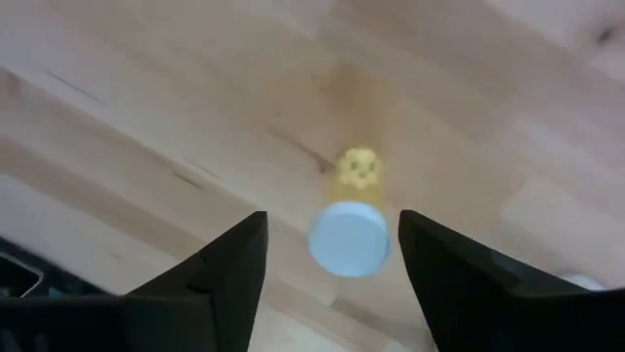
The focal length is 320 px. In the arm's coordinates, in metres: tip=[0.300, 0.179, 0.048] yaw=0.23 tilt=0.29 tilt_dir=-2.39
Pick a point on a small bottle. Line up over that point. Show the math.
Small bottle: pixel (349, 238)
Spot straight below the gripper: (340, 227)
Error right in the picture ≈ 0.004 m
Error up in the picture ≈ 0.008 m (measured in the arm's xy plane; from this camera angle, the point appears below the landing spot)
Picture right, in the arm's axes = (cos(yaw), sin(yaw)) = (cos(0.23), sin(0.23)) = (0.974, 0.228)
Picture up, in the arm's axes = (-sin(yaw), cos(yaw)) = (-0.228, 0.974)
Move = error right · picture right + error up · picture up = 0.004 · (0.974, 0.228) + 0.008 · (-0.228, 0.974) = (0.002, 0.009) m
Goal = tip + move = (0.300, 0.179) + (0.002, 0.009) = (0.302, 0.188) m
Distance to move = √(0.002² + 0.009²) = 0.009 m
Lined up to begin with (within 0.02 m)? 0.009 < 0.02, so yes
